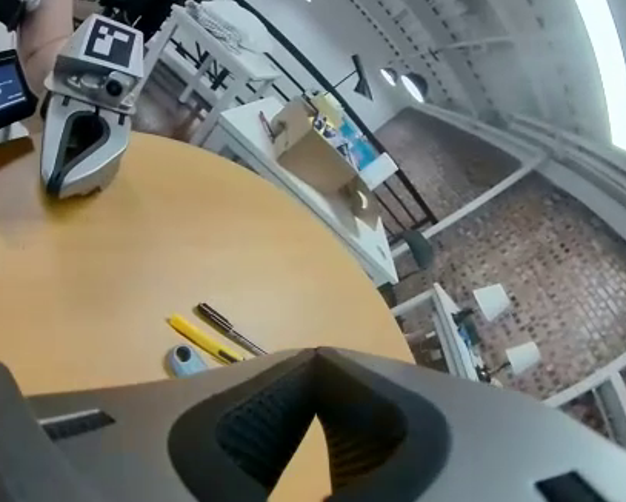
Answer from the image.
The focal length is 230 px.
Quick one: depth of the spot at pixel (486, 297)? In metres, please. Its depth is about 1.156 metres.
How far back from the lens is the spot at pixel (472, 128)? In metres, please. It's about 2.937 metres away.
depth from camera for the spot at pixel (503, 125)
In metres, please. Roughly 2.464 metres from the viewpoint.
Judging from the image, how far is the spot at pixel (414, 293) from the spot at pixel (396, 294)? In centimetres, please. My estimate is 23.2 centimetres.
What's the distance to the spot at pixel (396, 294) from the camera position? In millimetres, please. That's 2579 millimetres.
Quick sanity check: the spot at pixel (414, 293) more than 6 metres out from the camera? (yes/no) No.
